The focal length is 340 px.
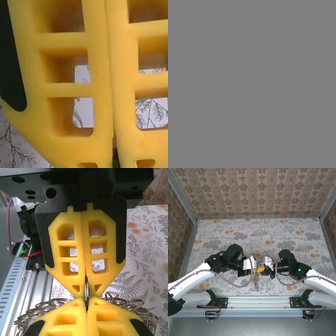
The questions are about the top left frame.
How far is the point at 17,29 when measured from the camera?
76 mm

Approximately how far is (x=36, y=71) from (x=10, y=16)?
0.013 metres

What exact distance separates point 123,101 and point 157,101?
26.4 cm

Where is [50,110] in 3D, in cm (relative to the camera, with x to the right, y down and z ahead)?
(-0.8, 0.6, 8.1)

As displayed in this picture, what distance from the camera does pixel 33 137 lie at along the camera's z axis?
0.269ft

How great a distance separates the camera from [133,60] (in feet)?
0.241

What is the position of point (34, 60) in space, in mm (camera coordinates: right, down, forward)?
(-11, -5, 77)

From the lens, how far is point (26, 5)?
0.075 metres

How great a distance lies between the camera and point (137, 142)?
3.06 inches

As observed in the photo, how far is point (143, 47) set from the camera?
0.254 ft

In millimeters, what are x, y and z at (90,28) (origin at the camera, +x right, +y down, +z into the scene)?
(1, -12, 73)

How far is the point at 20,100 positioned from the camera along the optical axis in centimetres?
8.0

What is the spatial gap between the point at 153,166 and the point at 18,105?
3.5 cm

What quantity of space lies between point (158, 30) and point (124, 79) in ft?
0.042

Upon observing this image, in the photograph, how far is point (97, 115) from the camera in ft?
0.255

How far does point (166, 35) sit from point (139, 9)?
1.3cm

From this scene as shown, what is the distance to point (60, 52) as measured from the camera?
0.079 meters

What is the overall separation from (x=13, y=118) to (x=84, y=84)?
0.019m
